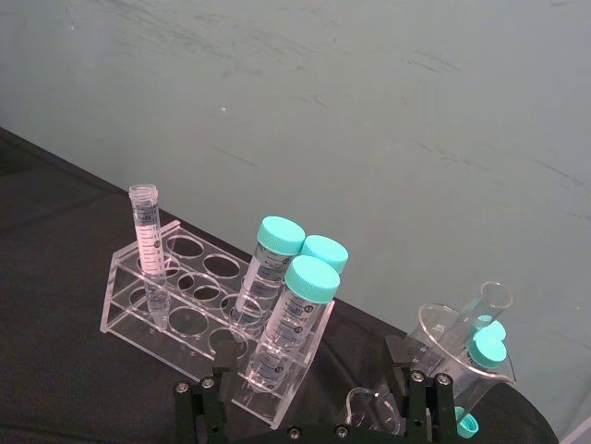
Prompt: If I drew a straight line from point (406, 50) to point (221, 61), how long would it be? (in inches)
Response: 14.1 inches.

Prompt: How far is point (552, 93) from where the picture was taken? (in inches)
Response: 22.6 inches.

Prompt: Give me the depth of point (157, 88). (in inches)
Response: 30.9 inches.

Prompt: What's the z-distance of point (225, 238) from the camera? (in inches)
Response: 34.5 inches.

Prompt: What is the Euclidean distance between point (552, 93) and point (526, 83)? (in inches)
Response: 1.7 inches.

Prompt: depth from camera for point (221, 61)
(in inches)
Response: 28.6 inches.

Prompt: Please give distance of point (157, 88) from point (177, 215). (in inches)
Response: 11.6 inches.

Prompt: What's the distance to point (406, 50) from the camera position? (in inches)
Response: 24.4 inches.

